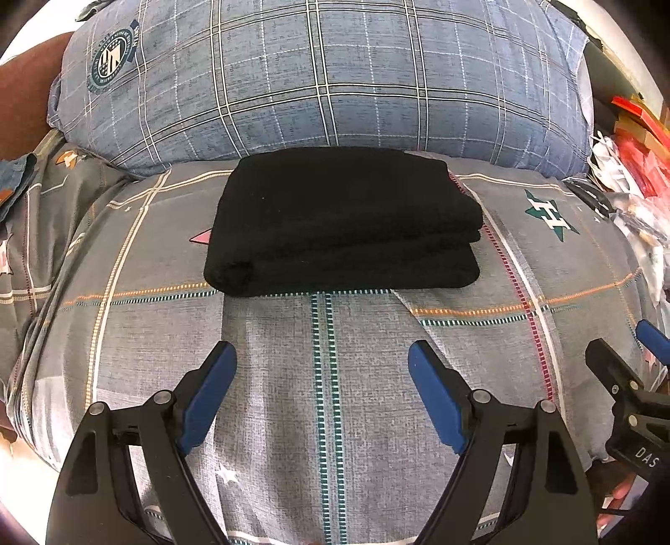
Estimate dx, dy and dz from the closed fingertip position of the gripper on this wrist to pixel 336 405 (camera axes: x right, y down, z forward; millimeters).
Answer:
(9, 48, 19)

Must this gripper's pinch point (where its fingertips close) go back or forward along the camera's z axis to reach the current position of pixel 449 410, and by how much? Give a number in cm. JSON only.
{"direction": "back", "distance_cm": 6.1}

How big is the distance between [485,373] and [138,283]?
0.317 m

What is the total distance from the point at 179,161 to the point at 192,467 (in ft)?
1.470

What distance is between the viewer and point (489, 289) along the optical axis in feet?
0.615

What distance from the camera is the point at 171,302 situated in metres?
0.198

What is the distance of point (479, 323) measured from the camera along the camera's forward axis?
0.563 feet

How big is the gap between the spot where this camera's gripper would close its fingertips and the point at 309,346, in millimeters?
43

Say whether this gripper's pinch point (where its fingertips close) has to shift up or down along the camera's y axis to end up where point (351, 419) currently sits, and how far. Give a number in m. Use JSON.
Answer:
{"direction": "down", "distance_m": 0.056}

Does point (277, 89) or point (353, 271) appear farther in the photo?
point (277, 89)

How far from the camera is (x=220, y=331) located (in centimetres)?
17.9

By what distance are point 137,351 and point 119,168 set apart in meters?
0.416

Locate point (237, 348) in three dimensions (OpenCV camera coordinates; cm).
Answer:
(-6.1, 5.2, 17.1)

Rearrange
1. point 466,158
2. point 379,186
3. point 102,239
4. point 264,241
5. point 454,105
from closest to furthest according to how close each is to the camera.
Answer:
point 264,241, point 379,186, point 102,239, point 454,105, point 466,158

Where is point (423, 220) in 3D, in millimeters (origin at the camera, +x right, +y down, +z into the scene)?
(66, -36, 159)

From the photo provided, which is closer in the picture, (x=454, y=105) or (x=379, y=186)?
(x=379, y=186)

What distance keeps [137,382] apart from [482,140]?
0.574m

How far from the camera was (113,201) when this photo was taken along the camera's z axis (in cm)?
32.9

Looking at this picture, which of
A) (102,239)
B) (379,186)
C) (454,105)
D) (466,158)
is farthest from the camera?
(466,158)

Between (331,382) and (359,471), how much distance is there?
0.063 meters

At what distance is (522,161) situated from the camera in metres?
0.366

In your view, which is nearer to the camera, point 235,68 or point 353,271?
point 353,271

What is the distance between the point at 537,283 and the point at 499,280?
0.161ft

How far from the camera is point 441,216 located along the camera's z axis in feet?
0.527

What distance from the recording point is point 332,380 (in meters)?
0.158

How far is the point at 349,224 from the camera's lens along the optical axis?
157 millimetres

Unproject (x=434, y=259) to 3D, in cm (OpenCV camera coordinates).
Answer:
(7.9, -1.1, 17.3)
